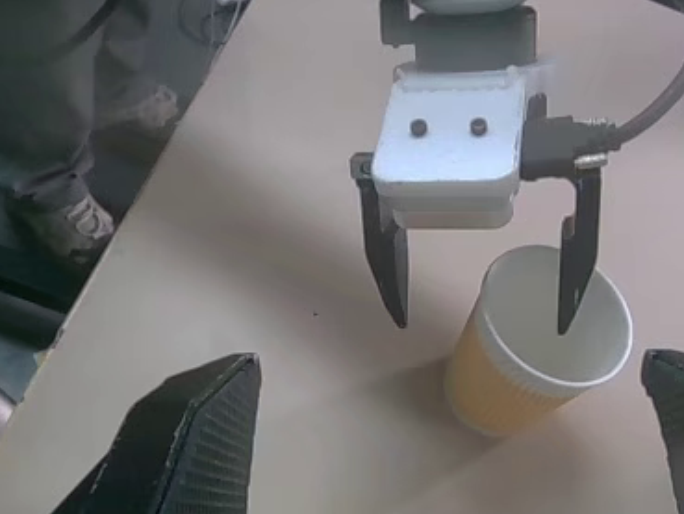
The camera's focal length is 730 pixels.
Query: Which one is closer to the lens, the spot at pixel (164, 386) or the spot at pixel (219, 128), in this image?
A. the spot at pixel (164, 386)
B. the spot at pixel (219, 128)
Result: A
Query: Determine whether the spot at pixel (206, 236) is positioned at a distance of less than 90 cm from the camera.
A. No
B. Yes
Result: B
Query: Estimate the true distance between the spot at pixel (32, 396) and the spot at pixel (594, 186).
A. 85.9 cm
B. 47.0 cm
C. 25.7 cm
Result: C
Query: Is it the case that the spot at pixel (297, 344) is closer to the camera than the spot at pixel (594, 186)?
A. No
B. Yes
Result: A
